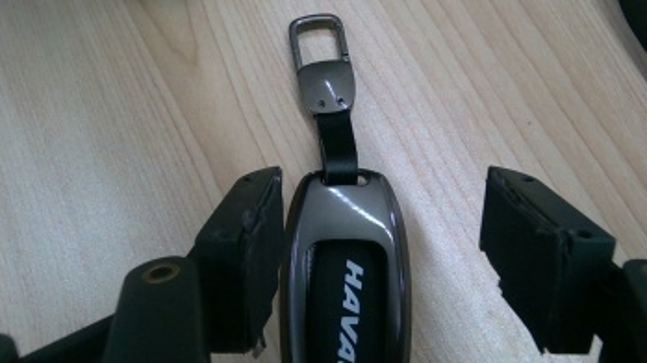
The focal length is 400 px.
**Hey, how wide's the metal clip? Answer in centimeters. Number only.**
2.0

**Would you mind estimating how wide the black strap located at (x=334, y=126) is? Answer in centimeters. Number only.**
1.1

